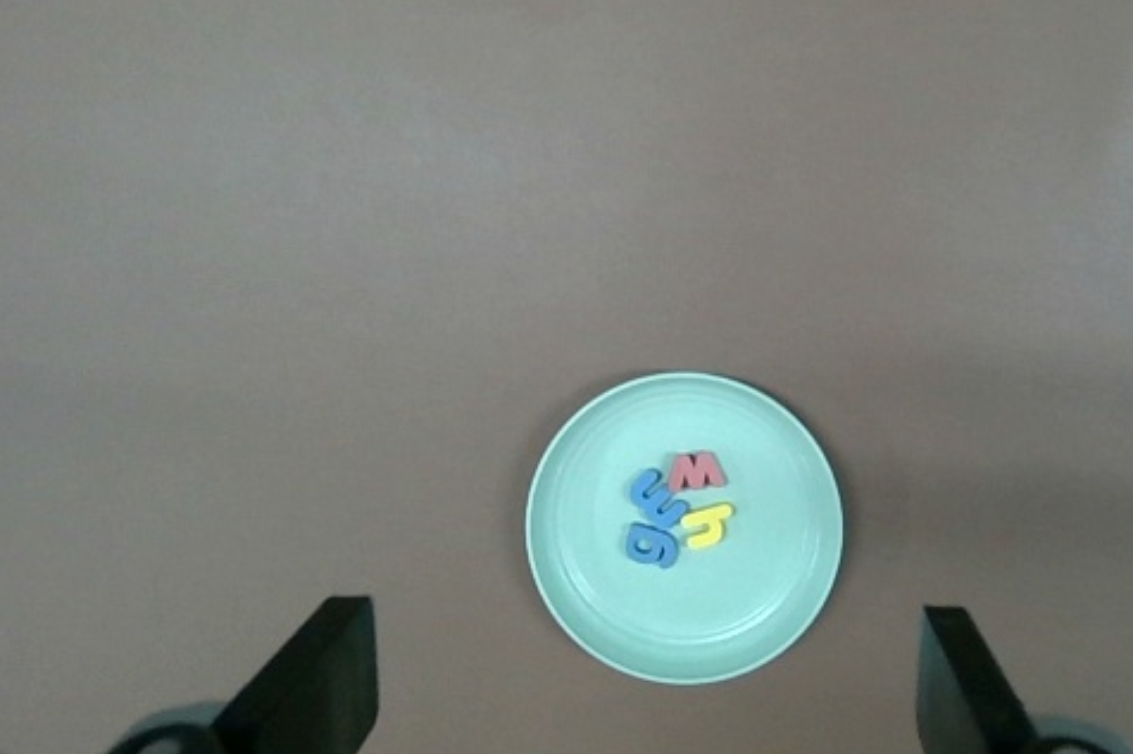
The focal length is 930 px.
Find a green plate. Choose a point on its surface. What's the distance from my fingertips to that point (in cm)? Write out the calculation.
Where the fingertips would meet: pixel (649, 651), depth ≈ 16.4 cm
Green plate: pixel (696, 619), depth ≈ 60.1 cm
Forward = object depth - fingertip depth = 60.1 - 16.4 = 43.7 cm
Right of the fingertips ≈ 0.3 cm
Down from the fingertips ≈ 14.4 cm
Straight-line distance = √(forward² + right² + down²) = √(43.7² + 0.3² + 14.4²) = 46.0 cm
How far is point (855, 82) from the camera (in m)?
0.594
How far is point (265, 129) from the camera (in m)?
0.596
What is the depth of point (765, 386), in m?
0.602
